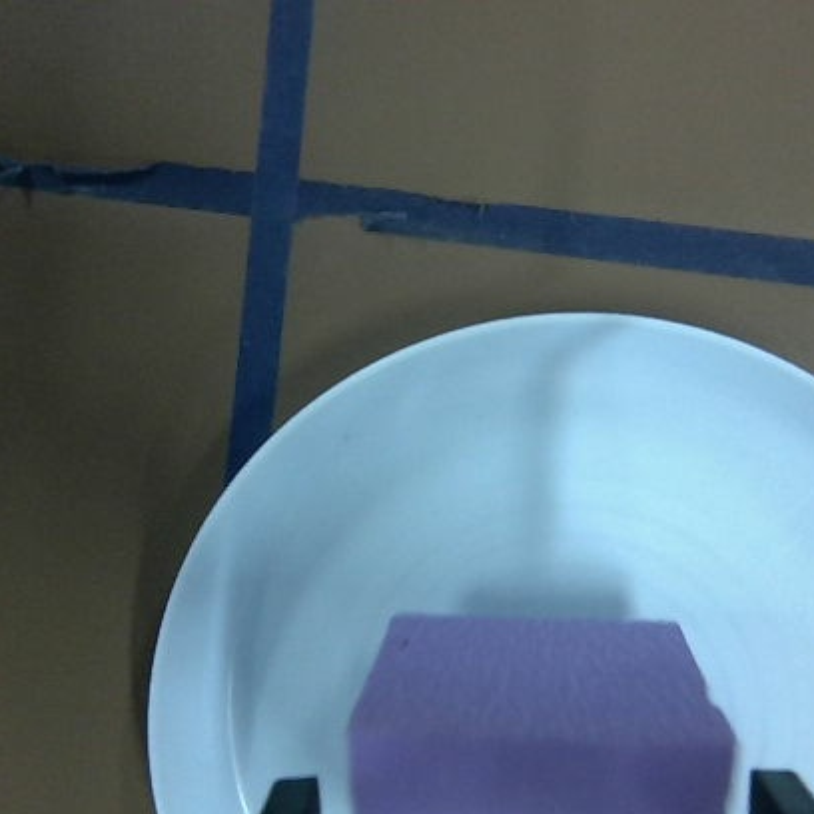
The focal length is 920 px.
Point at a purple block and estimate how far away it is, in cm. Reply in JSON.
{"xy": [537, 767], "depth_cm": 16.4}
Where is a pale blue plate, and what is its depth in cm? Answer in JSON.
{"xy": [619, 497], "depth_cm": 21.5}
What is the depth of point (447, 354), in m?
0.21
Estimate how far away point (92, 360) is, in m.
0.22
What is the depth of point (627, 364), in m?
0.21
